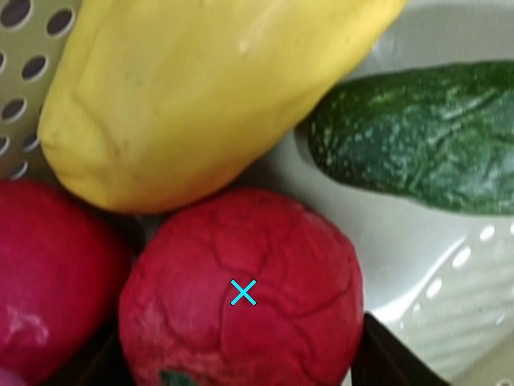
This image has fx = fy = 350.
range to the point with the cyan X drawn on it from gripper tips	4cm
